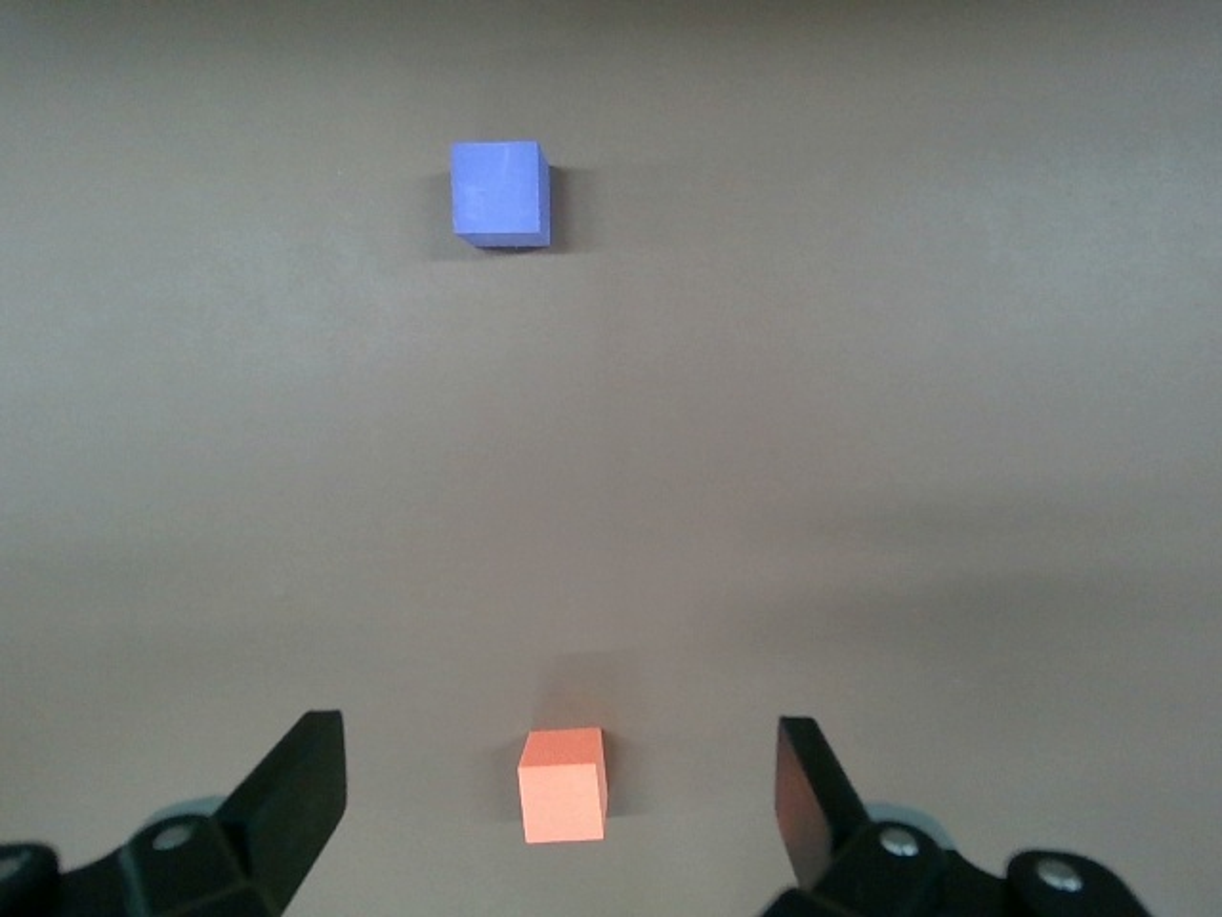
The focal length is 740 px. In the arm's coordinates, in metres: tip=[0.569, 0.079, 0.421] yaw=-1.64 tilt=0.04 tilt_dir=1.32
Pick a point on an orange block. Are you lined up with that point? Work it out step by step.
Orange block: at (562, 782)
Spot straight below the gripper: (620, 478)
Offset right in the picture: about -0.045 m
Offset up in the picture: about -0.228 m
Picture right, in the arm's axes = (cos(yaw), sin(yaw)) = (cos(-1.64), sin(-1.64)) = (-0.069, -0.998)
Picture up, in the arm's axes = (-sin(yaw), cos(yaw)) = (0.998, -0.069)
Move = offset right * picture right + offset up * picture up = -0.045 * (-0.069, -0.998) + (-0.228) * (0.998, -0.069) = (-0.224, 0.061) m
Target = tip + move = (0.569, 0.079) + (-0.224, 0.061) = (0.345, 0.140) m
Length of the move = sqrt((-0.224)^2 + 0.061^2) = 0.232 m
Lined up (within 0.02 m)? 0.232 >= 0.02, so no
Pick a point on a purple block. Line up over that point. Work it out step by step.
Purple block: at (503, 193)
Spot straight below the gripper: (620, 478)
Offset right in the picture: about -0.075 m
Offset up in the picture: about 0.205 m
Picture right, in the arm's axes = (cos(yaw), sin(yaw)) = (cos(-1.64), sin(-1.64)) = (-0.069, -0.998)
Picture up, in the arm's axes = (-sin(yaw), cos(yaw)) = (0.998, -0.069)
Move = offset right * picture right + offset up * picture up = -0.075 * (-0.069, -0.998) + 0.205 * (0.998, -0.069) = (0.210, 0.061) m
Target = tip + move = (0.569, 0.079) + (0.210, 0.061) = (0.779, 0.140) m
Length of the move = sqrt(0.210^2 + 0.061^2) = 0.219 m
Already lined up (within 0.02 m)? 0.219 >= 0.02, so no
